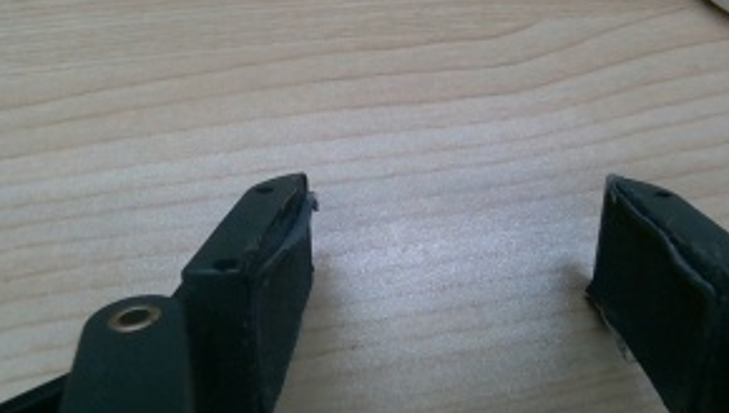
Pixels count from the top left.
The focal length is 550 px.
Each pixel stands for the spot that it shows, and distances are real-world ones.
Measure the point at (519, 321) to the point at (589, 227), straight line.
26 millimetres or so.

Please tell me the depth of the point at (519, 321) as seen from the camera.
Depth: 103 millimetres.

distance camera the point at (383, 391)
99 millimetres, roughly.

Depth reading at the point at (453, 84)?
The point at (453, 84) sits about 131 millimetres away.

